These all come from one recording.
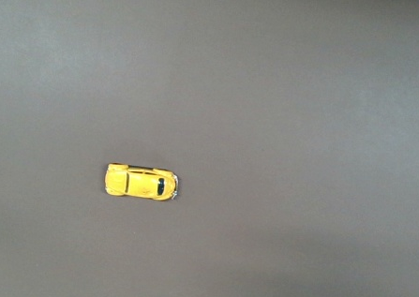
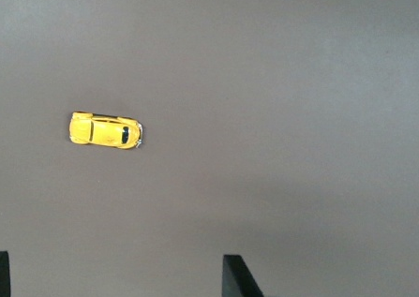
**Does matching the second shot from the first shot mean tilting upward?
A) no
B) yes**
A

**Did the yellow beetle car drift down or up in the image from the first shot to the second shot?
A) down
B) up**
B

